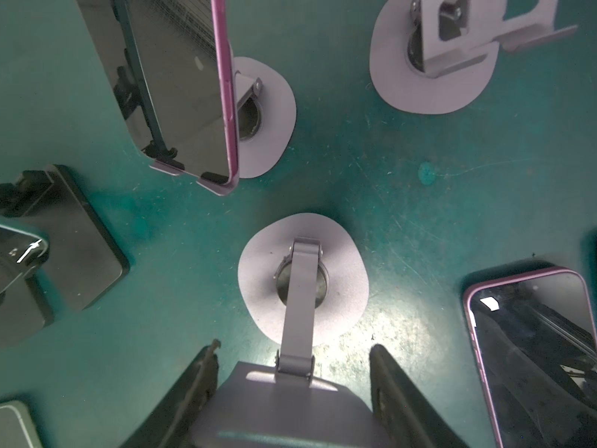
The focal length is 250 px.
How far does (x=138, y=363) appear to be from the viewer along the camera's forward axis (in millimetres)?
235

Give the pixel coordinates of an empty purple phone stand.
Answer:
[341,310]

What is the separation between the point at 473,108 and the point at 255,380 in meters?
0.203

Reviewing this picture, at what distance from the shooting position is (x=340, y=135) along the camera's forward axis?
0.187 meters

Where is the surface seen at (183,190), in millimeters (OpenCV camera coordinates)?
(-97, -27, 210)

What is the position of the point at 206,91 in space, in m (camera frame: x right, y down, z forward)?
(-0.042, -0.057, 0.112)

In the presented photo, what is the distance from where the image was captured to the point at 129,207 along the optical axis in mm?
219

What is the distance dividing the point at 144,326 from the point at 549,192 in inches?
13.16

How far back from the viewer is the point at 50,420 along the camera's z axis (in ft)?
0.845

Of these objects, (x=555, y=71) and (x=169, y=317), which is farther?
(x=169, y=317)

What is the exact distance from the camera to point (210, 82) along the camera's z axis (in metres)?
0.108

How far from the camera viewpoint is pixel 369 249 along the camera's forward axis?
0.193m

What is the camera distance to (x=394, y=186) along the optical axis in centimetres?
18.6

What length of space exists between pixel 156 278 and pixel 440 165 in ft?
0.808

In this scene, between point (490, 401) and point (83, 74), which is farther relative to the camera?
point (83, 74)

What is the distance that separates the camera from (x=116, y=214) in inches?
8.71
